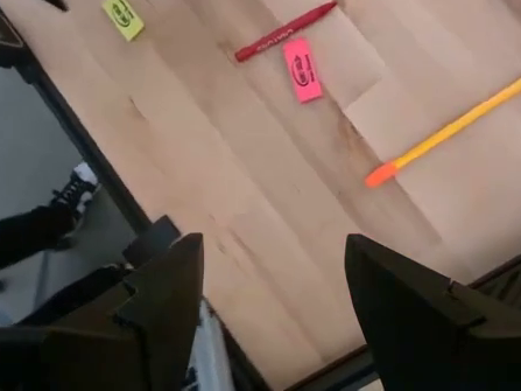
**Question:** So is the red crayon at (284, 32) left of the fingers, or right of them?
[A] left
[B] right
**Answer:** B

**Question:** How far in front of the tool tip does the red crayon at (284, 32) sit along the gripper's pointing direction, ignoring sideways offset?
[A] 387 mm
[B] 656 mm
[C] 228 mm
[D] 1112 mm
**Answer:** C

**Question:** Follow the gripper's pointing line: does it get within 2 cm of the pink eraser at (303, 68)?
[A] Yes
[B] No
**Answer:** B

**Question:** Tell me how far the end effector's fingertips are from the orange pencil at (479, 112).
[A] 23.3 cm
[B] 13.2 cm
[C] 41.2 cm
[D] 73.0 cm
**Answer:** A

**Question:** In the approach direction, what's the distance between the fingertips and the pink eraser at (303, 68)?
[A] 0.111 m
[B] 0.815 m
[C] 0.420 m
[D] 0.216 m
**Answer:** D

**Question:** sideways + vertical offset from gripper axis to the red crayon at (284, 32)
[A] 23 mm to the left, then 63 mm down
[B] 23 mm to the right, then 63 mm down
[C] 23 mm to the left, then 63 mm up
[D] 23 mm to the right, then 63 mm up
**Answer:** D

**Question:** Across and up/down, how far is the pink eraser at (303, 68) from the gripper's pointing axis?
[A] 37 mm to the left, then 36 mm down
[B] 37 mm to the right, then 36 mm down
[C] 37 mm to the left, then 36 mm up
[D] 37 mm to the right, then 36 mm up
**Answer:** D

